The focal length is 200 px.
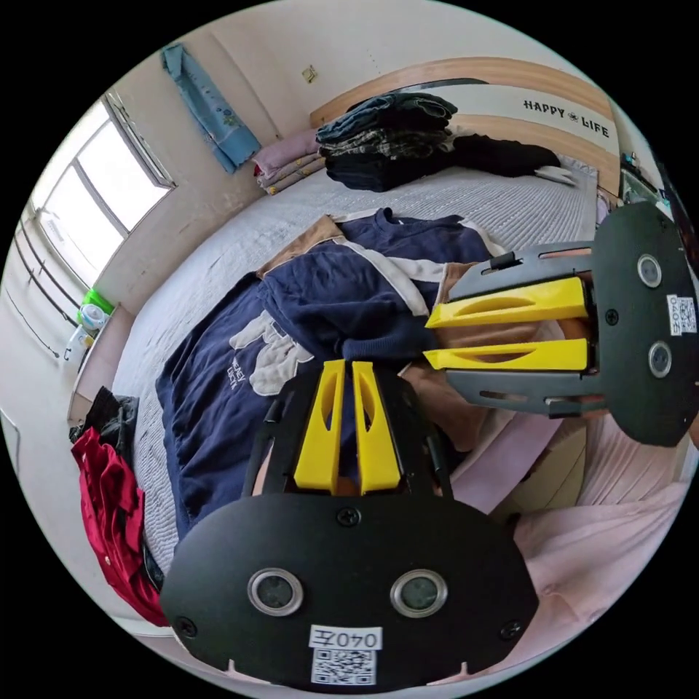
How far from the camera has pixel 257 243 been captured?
0.612m

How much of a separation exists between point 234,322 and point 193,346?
134 millimetres

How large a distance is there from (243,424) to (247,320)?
0.190 m

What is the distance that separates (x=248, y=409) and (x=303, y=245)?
331 mm

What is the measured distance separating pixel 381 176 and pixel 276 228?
401 mm

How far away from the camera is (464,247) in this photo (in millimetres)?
235

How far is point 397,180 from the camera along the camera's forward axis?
0.469m

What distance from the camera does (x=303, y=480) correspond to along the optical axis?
60 millimetres

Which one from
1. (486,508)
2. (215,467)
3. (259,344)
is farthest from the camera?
(259,344)

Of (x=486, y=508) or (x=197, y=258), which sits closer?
(x=486, y=508)

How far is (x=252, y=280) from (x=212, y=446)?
13.66 inches

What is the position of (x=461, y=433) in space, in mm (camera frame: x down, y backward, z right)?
(61, -140, 83)

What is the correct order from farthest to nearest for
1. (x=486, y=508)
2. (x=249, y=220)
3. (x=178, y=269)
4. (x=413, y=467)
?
(x=178, y=269)
(x=249, y=220)
(x=486, y=508)
(x=413, y=467)

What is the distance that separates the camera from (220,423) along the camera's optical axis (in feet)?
0.766

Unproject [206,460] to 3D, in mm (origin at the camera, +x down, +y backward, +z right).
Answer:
(138, -206, -194)

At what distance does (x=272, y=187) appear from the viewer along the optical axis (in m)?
1.120

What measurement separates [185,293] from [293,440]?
1036 millimetres

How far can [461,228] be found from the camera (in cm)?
25.0

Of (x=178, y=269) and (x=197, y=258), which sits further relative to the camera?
(x=178, y=269)

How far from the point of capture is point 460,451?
14.7cm

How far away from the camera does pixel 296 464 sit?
66 millimetres

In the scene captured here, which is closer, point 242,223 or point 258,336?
point 258,336

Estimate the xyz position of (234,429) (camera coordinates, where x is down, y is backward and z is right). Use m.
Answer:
(0.093, -0.221, -0.150)
